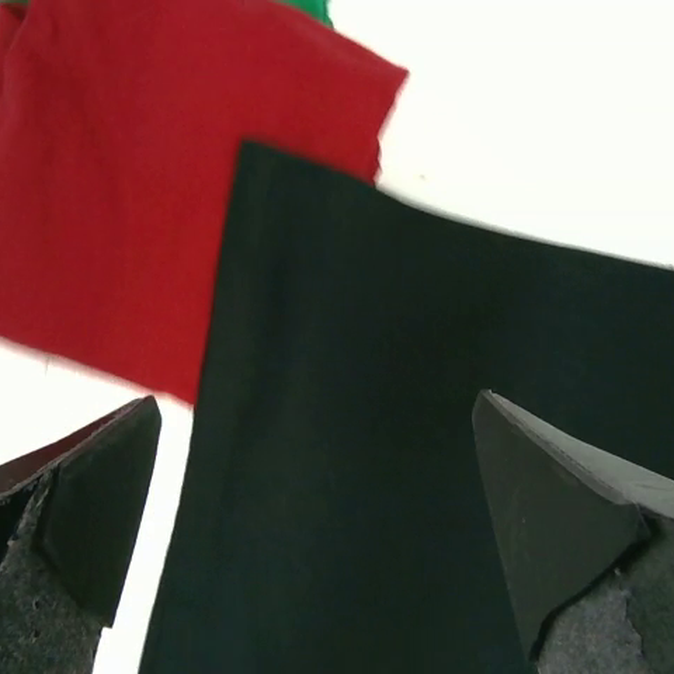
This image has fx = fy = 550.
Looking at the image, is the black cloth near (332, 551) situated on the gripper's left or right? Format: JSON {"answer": "right"}
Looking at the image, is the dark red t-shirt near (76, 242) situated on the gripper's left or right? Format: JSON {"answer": "left"}
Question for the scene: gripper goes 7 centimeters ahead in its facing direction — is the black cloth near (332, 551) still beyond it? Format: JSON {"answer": false}
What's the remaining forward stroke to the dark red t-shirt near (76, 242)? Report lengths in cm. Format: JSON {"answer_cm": 14.5}
